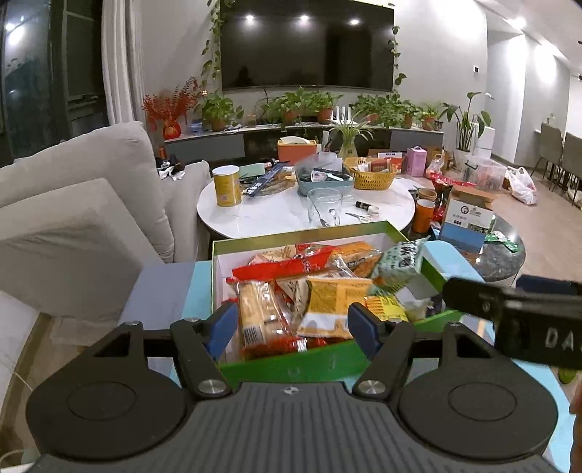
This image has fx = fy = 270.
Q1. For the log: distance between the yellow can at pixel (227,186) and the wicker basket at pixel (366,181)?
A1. 46.9 cm

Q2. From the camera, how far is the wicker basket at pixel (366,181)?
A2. 90.4 cm

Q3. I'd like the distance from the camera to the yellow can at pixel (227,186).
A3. 81.3 cm

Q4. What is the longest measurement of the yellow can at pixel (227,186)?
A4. 13.2 cm

